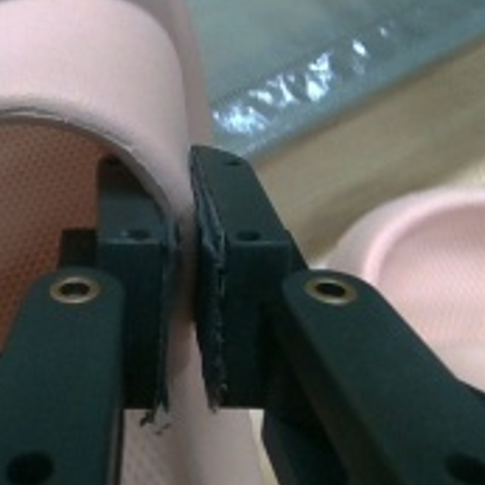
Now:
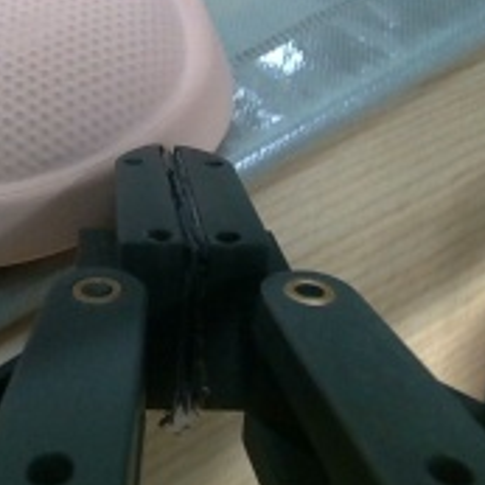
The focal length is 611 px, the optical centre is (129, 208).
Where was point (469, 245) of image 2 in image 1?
[320, 242]
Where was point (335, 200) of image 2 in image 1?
hidden
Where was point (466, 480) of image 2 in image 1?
on the gripper
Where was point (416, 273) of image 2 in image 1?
hidden
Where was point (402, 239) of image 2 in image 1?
hidden
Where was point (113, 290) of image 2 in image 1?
on the gripper
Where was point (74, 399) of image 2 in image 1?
on the gripper
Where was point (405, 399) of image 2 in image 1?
on the gripper
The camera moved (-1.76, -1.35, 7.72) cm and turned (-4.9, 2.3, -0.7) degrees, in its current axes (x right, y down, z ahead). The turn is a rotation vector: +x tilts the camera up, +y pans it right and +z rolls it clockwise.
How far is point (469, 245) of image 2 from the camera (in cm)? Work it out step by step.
In image 1: (320, 242)
Lens distortion: small
With the camera's turn undone = (320, 242) rotated by (4.9, -2.3, 0.7) degrees = (293, 192)
Disparity in x = 293 - 469 = -176 px
Pixels from centre = 293 - 129 = 164 px
Depth = (focal length * move right - pixels from centre * move ahead) / disparity = (611 * (-1.76) - 164 * 7.72) / (-176) = (-1075.36 - 1266.08) / (-176) = -2341.44 / (-176) = 13.3 cm
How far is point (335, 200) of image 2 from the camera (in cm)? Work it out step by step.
In image 1: hidden, so can't triangulate
Depth ~ 13.6 cm
